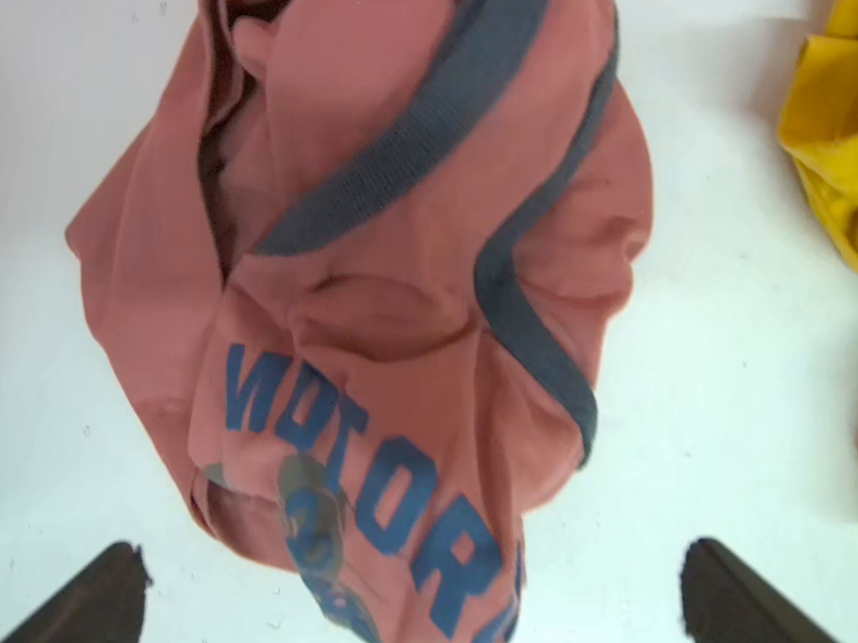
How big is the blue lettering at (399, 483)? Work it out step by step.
Actual size: about 2.7 cm
Endpoints: (369, 543), (417, 448)
Size in the image = sqrt((417 - 369)^2 + (543 - 448)^2) = 106 px
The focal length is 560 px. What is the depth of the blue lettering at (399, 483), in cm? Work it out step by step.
Depth = focal length * actual size / size in the image = 560 * 2.7 / 106 = 14.3 cm
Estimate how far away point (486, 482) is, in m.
0.15
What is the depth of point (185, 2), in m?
0.26
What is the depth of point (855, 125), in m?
0.21
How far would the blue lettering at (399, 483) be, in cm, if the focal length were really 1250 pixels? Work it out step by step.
Depth = focal length * actual size / size in the image = 1250 * 2.7 / 106 = 31.8 cm
